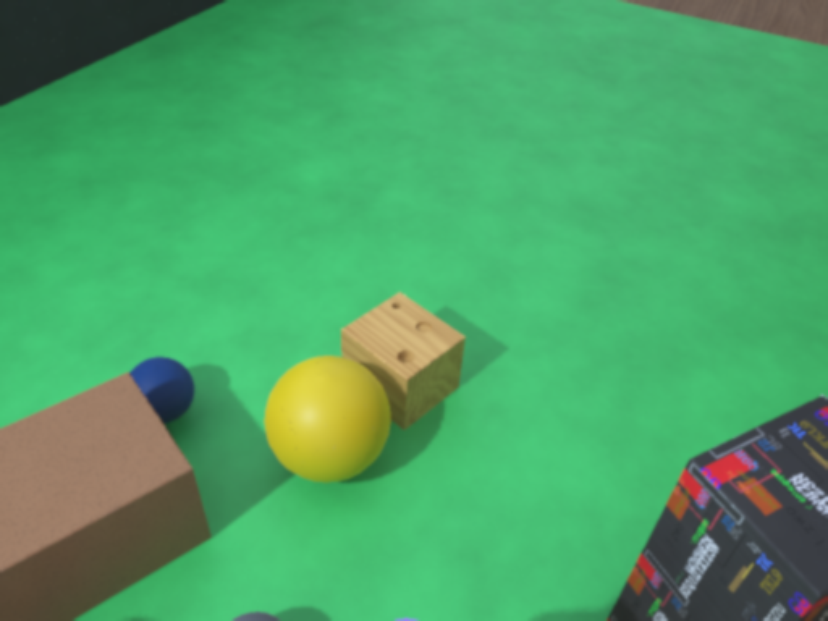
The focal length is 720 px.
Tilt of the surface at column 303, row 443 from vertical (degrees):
26
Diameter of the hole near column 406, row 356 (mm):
11
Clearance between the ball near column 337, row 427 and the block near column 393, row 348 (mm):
11
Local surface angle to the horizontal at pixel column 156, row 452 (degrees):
0
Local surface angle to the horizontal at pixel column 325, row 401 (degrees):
25
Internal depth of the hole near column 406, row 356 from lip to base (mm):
7
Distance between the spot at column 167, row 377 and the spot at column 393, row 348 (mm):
140
